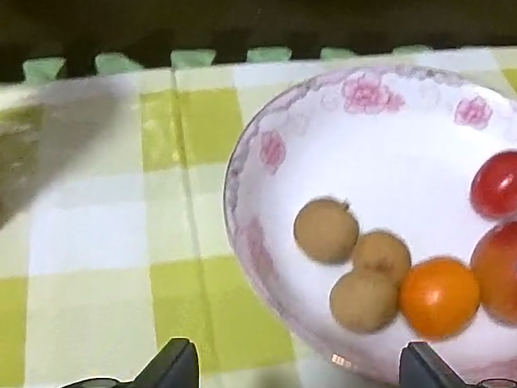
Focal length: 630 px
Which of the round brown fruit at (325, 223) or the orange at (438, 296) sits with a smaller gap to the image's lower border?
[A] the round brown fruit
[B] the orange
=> [B] the orange
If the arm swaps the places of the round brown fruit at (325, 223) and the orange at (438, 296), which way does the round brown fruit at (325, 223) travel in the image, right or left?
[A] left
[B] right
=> [B] right
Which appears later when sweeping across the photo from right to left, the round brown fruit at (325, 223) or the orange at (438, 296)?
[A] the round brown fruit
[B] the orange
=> [A] the round brown fruit
